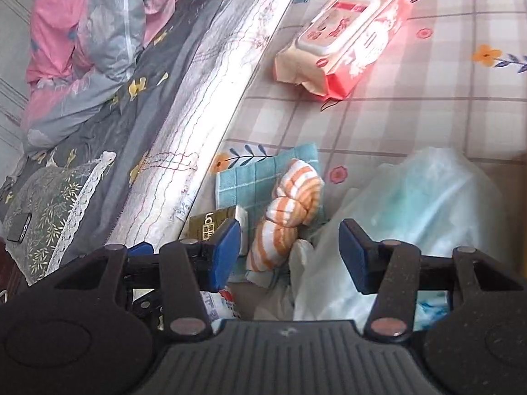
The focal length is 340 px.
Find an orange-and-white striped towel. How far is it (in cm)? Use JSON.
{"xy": [297, 192], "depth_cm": 32.5}
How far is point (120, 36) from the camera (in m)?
0.787
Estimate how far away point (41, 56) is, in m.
1.028
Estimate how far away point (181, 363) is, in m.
0.045
